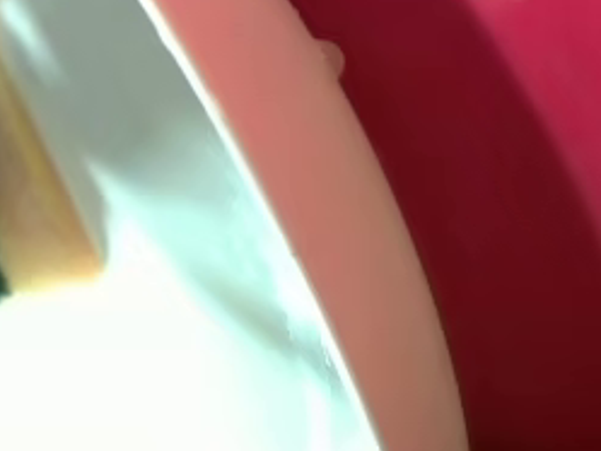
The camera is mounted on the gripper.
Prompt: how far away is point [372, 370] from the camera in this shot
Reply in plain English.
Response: The camera is 2.9 in from point [372, 370].

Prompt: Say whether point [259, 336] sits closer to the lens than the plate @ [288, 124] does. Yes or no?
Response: no

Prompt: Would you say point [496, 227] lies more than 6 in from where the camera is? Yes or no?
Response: no

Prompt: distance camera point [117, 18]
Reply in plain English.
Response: It's 4.7 in away.

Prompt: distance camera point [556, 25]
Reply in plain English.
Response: That's 2.6 in.

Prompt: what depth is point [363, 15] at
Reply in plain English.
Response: Estimated at 3.3 in.

